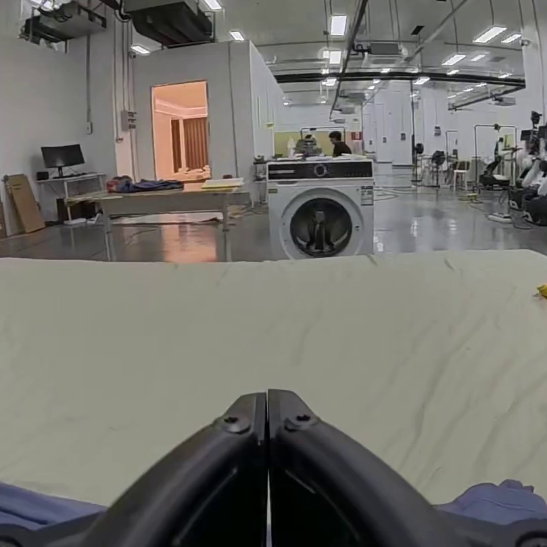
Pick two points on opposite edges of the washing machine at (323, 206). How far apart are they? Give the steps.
Physical size ≈ 58.2 cm
Opposite edges: (268, 208), (373, 206)
Size in the image = √((373 − 268)² + (208 − 206)²) = 105 px
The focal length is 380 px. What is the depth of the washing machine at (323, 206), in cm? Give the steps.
Depth = focal length × physical size ÷ size in the image = 380 × 58.2 ÷ 105 = 210.6 cm
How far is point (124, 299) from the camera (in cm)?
87.3
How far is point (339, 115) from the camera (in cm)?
786.6
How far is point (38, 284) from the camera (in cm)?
97.1
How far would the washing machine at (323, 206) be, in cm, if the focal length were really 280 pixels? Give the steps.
Depth = focal length × physical size ÷ size in the image = 280 × 58.2 ÷ 105 = 155.2 cm
